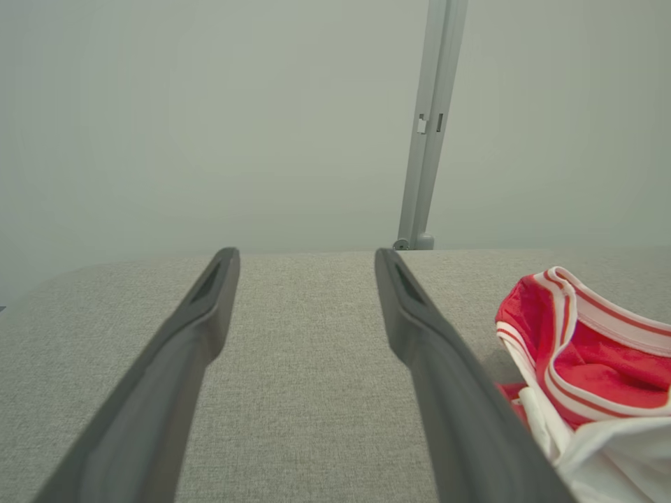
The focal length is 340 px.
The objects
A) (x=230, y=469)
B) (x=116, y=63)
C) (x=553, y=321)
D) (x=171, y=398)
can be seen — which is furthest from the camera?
(x=116, y=63)

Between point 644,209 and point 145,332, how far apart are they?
1058mm

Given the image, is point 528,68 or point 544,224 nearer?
point 528,68

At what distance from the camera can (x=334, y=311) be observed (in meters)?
0.33

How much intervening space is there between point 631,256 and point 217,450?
0.56 meters

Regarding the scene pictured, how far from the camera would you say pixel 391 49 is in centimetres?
60.6

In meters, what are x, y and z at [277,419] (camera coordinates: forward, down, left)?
(0.229, 0.113, 0.039)

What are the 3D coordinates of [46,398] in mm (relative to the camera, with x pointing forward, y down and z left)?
(230, 111, 215)

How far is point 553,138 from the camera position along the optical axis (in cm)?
73.4

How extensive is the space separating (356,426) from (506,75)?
2.283 feet

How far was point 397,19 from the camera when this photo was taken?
584mm

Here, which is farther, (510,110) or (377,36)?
(510,110)

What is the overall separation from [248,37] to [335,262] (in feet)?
1.42

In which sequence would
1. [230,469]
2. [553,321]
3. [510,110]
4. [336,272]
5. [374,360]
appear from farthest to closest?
[510,110], [336,272], [374,360], [553,321], [230,469]

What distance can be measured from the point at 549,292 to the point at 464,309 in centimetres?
10.7

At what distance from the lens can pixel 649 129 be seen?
0.75 meters

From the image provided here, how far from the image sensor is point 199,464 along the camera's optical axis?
0.658 ft

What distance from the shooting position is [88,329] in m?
0.30

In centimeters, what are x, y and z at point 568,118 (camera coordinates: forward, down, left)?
(71.7, -26.8, -46.6)

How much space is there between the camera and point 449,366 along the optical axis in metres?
0.07

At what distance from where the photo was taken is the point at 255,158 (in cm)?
65.9

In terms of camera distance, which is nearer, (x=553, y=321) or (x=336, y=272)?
(x=553, y=321)

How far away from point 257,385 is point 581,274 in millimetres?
393
